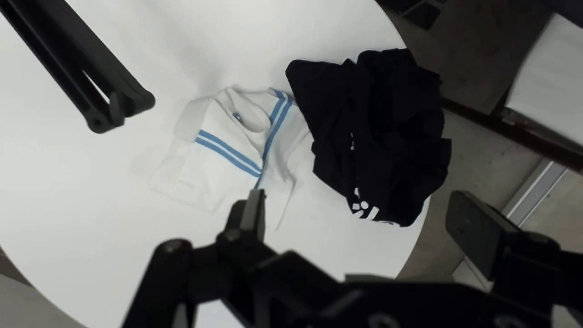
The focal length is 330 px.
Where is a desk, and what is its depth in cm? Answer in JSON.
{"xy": [69, 196], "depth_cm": 66.7}
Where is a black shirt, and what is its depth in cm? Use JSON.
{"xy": [382, 128], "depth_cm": 51.9}
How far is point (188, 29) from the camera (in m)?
0.557
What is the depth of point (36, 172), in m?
0.657
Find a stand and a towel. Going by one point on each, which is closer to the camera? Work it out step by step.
Stand: pixel (69, 50), depth ≈ 35.0 cm
Towel: pixel (227, 168), depth ≈ 59.7 cm
Comparison: 35.0 < 59.7
Answer: stand
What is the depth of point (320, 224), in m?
0.663
